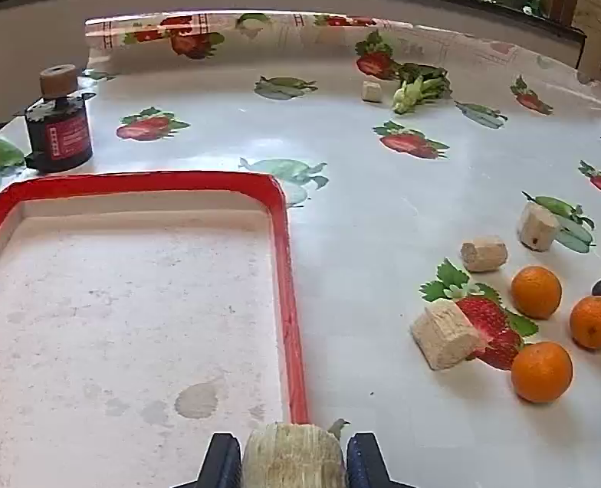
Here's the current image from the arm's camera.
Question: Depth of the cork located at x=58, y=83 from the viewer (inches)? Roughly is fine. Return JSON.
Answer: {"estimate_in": 14}

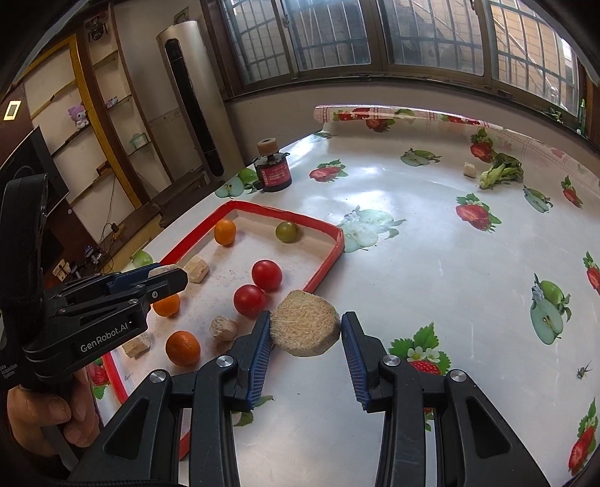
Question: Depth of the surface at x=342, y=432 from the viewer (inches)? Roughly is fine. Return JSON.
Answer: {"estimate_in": 5}

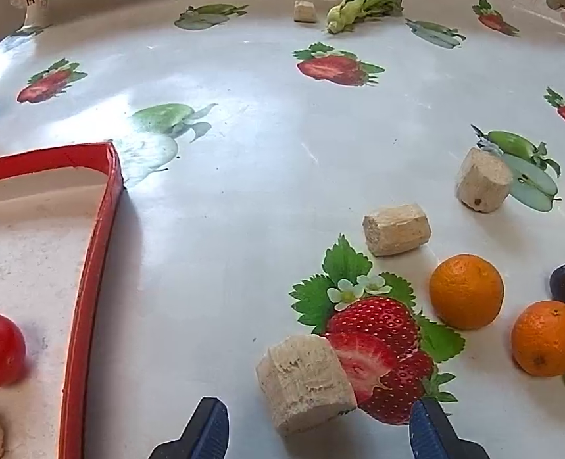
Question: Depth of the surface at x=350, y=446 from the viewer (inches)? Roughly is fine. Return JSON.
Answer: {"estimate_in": 5}

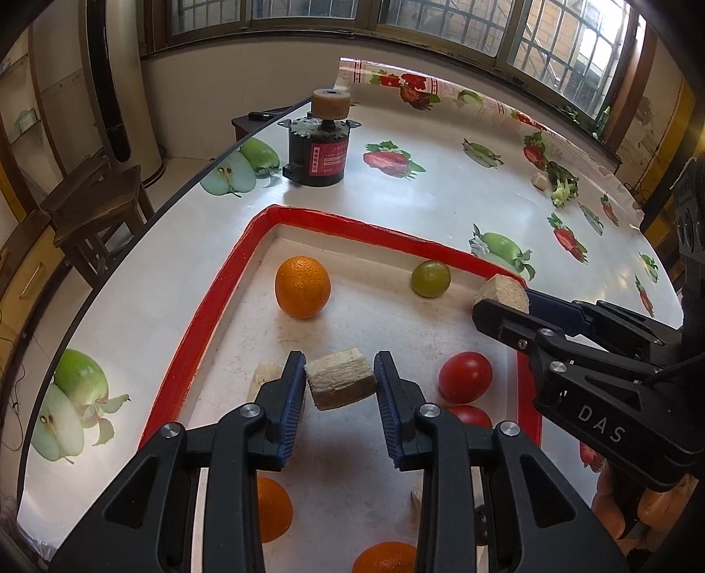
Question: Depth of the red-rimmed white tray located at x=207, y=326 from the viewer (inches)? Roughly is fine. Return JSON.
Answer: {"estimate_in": 5}

